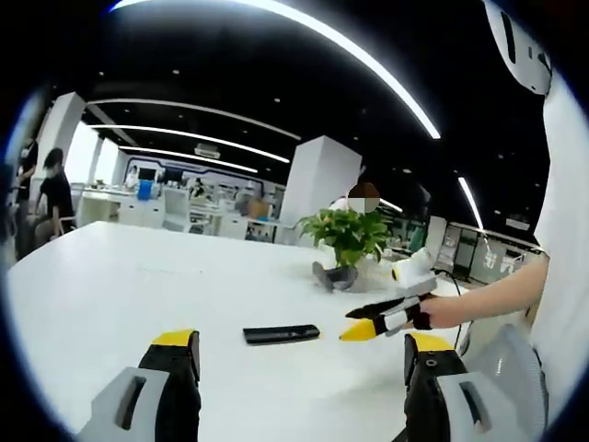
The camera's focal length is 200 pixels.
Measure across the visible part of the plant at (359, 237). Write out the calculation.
Actual span ≈ 28.4 cm
Endpoints: (313, 236), (386, 239)
Span in pixels = sqrt((386 - 313)^2 + (239 - 236)^2) = 73 px
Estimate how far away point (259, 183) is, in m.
5.35
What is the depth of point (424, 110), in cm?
137.7
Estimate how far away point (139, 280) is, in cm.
34.8
